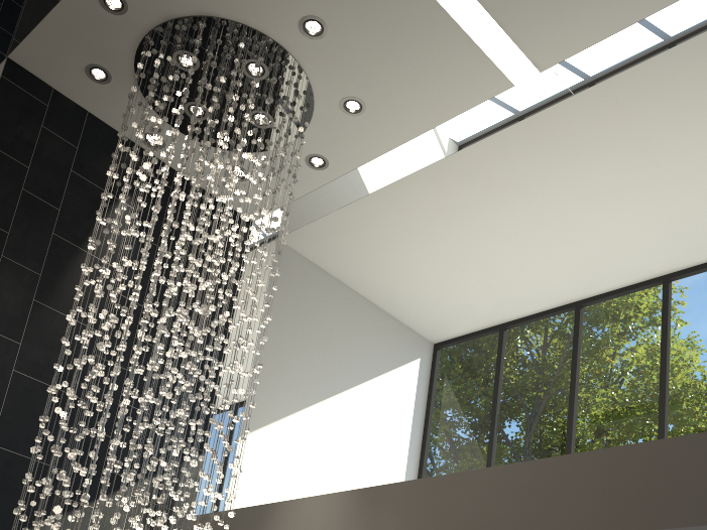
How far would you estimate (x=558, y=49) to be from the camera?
6058 millimetres

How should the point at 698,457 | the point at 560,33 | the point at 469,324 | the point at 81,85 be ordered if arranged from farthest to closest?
the point at 469,324, the point at 81,85, the point at 560,33, the point at 698,457

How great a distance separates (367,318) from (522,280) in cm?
160

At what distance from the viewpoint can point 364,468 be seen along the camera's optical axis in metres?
8.24

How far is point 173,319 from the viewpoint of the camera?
23.5ft

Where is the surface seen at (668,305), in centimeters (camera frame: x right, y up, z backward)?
(274, -36, -772)

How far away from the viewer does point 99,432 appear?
4.70 meters

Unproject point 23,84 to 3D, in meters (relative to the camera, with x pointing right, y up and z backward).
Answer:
(-2.41, 1.27, -6.87)

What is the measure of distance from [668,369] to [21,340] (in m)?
5.17

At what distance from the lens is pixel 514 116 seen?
6.60 meters

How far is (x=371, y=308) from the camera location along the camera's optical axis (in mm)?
8995

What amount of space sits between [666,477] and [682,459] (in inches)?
4.6

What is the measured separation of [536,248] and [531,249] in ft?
0.15

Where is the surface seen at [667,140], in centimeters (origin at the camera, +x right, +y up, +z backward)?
(222, 84, -657)

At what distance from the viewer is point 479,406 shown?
8.69 metres

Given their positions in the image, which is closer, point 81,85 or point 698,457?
point 698,457

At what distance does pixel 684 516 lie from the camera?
4.19 metres

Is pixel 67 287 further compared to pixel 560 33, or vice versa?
pixel 67 287

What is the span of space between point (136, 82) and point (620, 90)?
342 centimetres

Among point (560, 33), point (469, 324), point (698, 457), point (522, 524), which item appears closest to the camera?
point (698, 457)

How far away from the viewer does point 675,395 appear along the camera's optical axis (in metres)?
7.23

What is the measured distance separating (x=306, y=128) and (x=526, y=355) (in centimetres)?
321

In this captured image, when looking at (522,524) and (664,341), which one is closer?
(522,524)
